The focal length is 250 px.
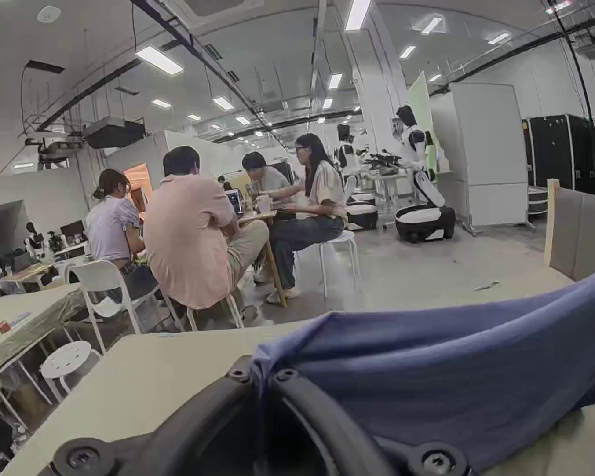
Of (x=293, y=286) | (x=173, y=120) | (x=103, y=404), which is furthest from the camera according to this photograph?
(x=173, y=120)

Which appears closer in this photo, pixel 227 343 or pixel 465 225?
pixel 227 343

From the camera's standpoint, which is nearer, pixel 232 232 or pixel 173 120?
pixel 232 232

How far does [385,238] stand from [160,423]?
3037 mm

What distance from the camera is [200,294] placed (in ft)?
3.601

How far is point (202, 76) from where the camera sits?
17.936 feet

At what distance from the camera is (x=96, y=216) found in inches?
45.40

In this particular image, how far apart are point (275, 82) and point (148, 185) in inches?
200.95

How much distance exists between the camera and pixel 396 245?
9.079ft

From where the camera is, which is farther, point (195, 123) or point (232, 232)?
point (195, 123)

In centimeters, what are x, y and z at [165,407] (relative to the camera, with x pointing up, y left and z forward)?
(-45.3, 33.8, 49.9)

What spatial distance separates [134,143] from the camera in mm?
5660

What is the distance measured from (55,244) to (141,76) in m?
4.857

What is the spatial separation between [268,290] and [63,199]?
667.4 cm

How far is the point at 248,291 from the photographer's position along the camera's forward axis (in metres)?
2.257

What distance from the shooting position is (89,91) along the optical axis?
9.936 feet

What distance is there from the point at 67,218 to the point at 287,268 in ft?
21.945

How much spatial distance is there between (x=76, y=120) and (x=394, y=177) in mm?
7608

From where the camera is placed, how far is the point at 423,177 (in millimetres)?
2630

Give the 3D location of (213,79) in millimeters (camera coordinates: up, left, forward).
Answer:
(4345, 2104, 5688)

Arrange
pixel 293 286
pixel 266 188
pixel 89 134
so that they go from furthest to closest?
pixel 89 134
pixel 266 188
pixel 293 286

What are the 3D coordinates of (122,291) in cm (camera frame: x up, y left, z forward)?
(-29.1, 96.8, 114.1)

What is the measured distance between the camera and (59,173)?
4.598 metres
